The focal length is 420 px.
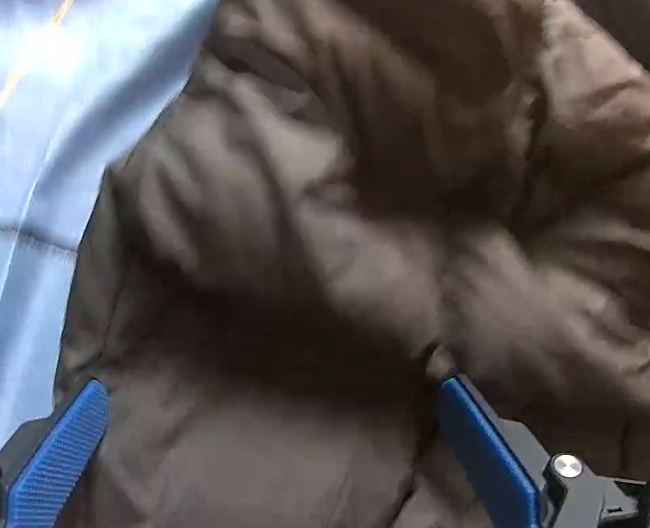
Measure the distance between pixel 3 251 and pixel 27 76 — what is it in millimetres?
85

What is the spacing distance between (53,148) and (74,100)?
0.082 feet

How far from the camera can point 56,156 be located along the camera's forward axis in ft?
0.469

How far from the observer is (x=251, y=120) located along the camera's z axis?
0.116m

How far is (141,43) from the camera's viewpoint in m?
0.163

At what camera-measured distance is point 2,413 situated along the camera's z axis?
4.61 inches

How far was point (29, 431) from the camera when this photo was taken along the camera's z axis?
73 mm

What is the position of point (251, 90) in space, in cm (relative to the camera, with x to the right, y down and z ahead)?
(-2.2, -5.4, 12.0)

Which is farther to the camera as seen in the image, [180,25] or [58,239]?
[180,25]

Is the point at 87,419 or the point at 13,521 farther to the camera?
the point at 87,419

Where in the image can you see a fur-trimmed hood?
(379, 209)

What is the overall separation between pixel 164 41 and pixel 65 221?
98mm

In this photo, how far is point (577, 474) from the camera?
0.222ft

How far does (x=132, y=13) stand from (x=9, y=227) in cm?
12.1

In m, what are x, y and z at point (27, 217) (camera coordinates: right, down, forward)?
(-0.118, -0.019, 0.135)

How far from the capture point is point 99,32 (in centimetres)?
15.8

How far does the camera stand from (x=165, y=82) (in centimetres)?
16.4
